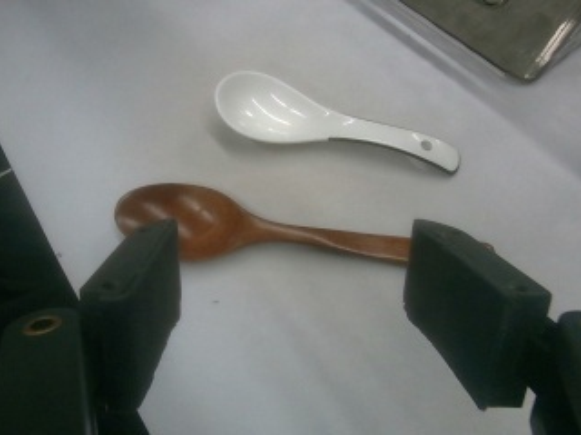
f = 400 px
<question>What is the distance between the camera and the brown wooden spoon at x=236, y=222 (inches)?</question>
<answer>7.6</answer>
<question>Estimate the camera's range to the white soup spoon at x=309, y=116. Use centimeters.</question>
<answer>22.0</answer>
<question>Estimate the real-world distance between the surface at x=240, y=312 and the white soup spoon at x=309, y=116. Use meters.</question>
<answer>0.112</answer>
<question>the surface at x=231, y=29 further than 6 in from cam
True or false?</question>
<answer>true</answer>
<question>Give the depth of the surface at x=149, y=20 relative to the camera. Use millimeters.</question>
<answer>273</answer>
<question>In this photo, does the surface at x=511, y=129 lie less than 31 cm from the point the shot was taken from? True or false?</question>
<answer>true</answer>
